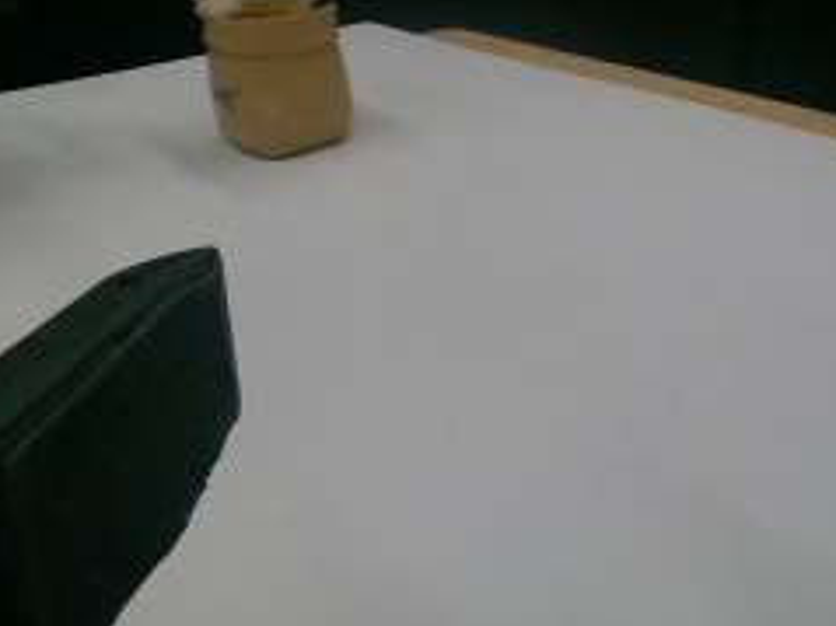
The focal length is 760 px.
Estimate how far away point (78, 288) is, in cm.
30.2
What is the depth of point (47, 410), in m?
0.060
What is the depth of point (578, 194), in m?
0.379
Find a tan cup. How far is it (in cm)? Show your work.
Location: (281, 82)
Edges: (210, 83), (345, 64)
Apparent span = sqrt((345 - 210)^2 + (83 - 64)^2) = 136 px
Actual span: about 7.4 cm
Distance = focal length * actual span / apparent span = 760 * 7.4 / 136 = 41.4 cm
